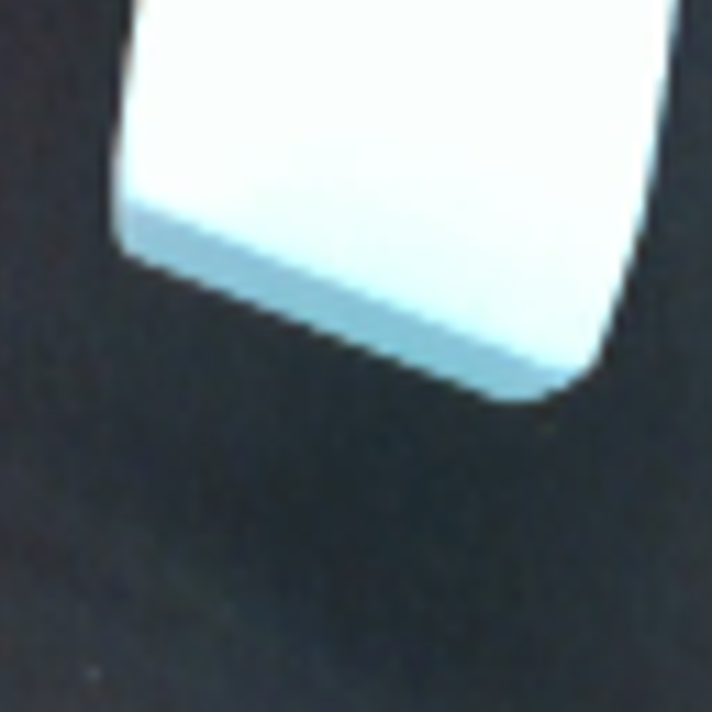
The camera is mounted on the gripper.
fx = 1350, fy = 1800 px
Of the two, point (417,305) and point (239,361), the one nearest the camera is point (417,305).
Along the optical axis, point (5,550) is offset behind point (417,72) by 0.105 m.
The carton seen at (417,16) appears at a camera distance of 0.131 m.
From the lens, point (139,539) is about 0.236 m away.
